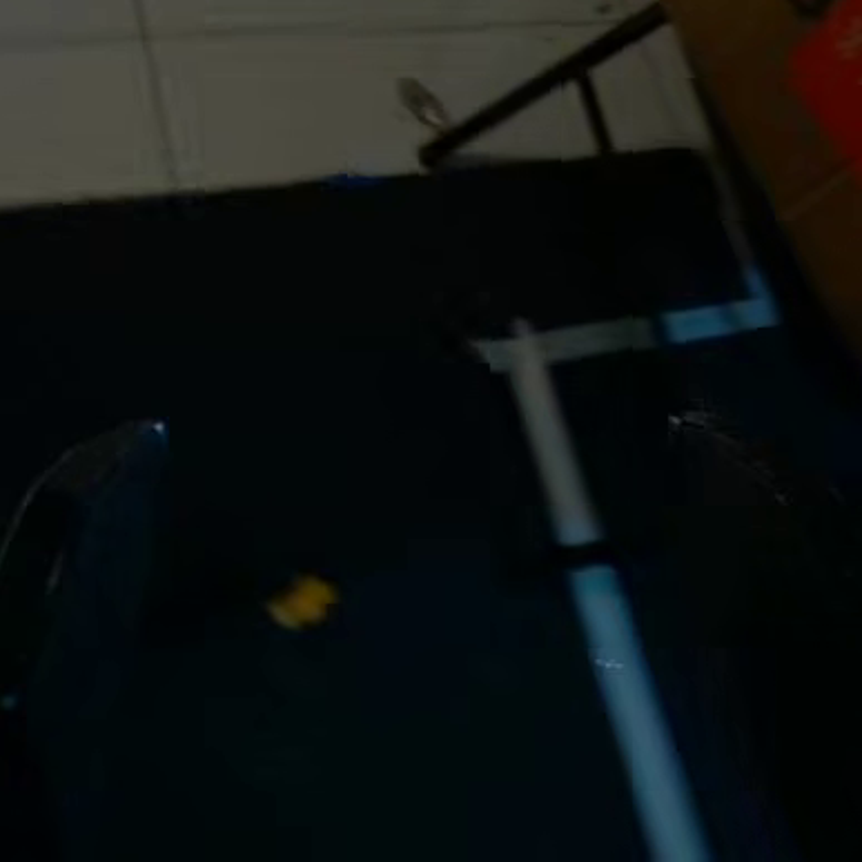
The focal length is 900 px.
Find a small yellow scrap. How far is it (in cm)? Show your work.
Location: (299, 600)
Edge pixels: (280, 627), (326, 581)
Span in the image = √((326 - 280)² + (627 - 581)²) = 65 px
Real span ≈ 4.9 cm
Depth = focal length × real span / span in the image = 900 × 4.9 / 65 = 67.8 cm
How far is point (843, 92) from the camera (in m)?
0.405
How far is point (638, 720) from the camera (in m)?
0.722
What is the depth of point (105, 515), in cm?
8.3
